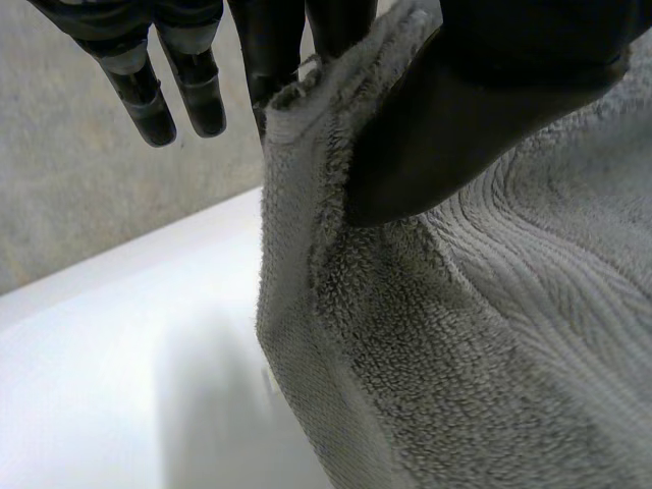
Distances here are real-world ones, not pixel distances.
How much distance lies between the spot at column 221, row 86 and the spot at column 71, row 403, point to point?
45.6 cm
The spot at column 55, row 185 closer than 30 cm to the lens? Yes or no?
no
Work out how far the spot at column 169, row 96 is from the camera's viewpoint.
55.9 cm
